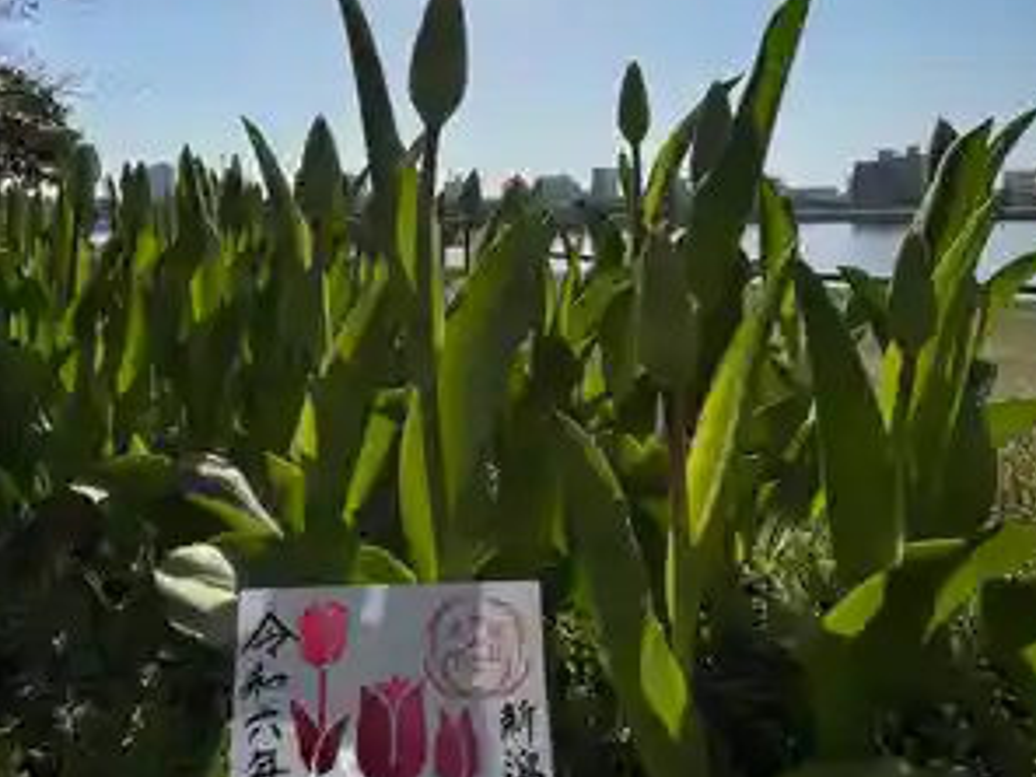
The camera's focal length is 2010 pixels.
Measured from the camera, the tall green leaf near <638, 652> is 70 centimeters away.
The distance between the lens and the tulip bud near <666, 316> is 72 centimeters.
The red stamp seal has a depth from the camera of 69 centimeters.
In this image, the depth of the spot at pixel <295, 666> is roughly 69 centimeters.
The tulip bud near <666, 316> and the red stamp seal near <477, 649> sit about 14 centimeters from each other.
